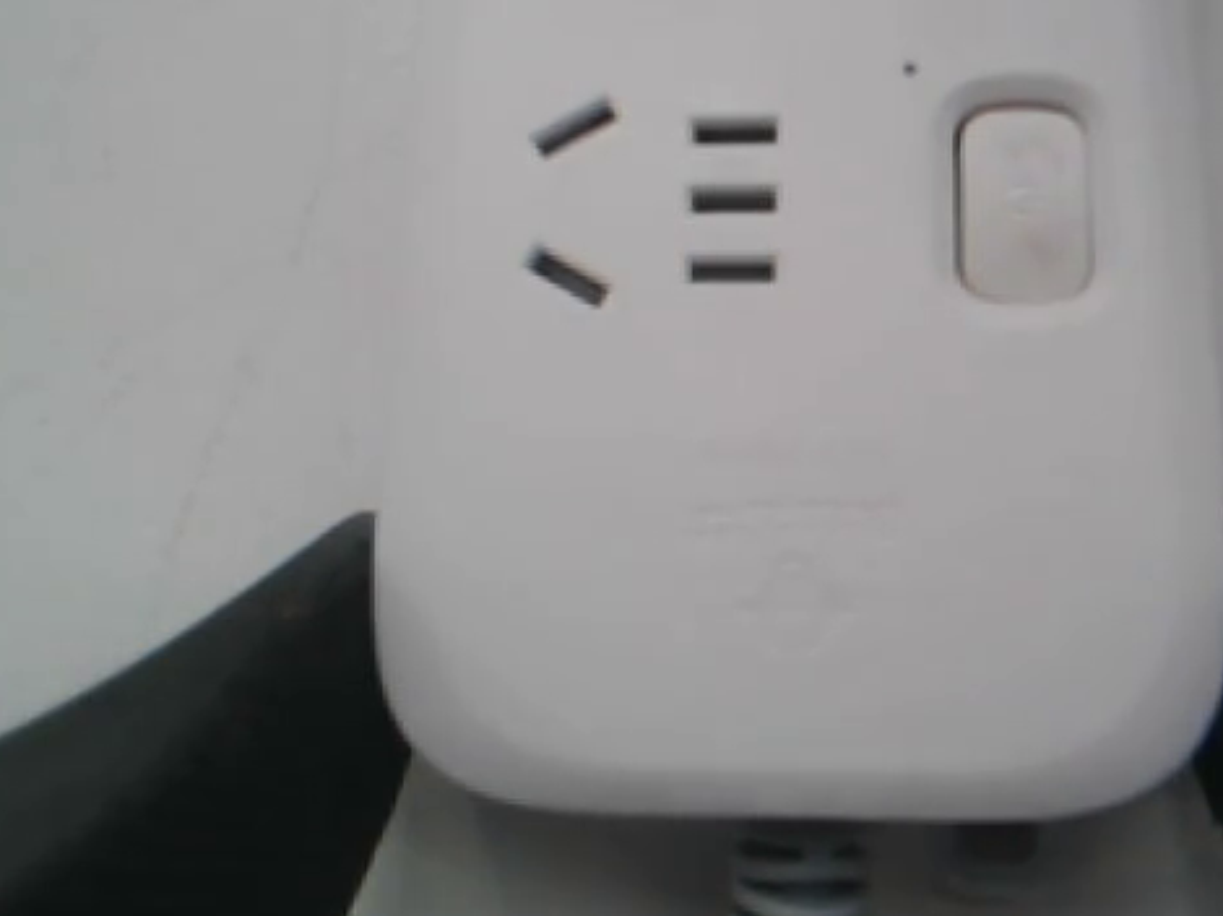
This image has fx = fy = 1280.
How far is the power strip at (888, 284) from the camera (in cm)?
11.1
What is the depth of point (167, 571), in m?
0.137
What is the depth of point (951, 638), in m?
0.102
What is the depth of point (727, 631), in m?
0.103
